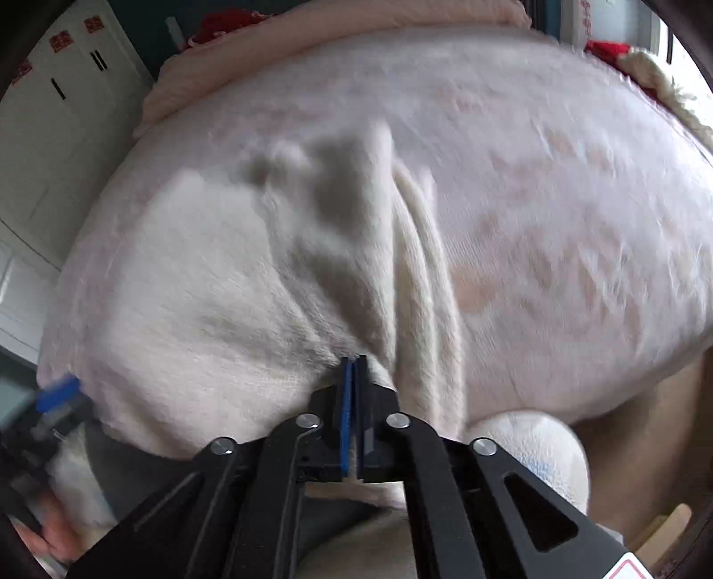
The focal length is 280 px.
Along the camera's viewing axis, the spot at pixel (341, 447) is 6.7 cm out.
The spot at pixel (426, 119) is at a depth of 26.0 cm.
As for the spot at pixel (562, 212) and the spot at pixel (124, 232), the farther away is the spot at pixel (124, 232).
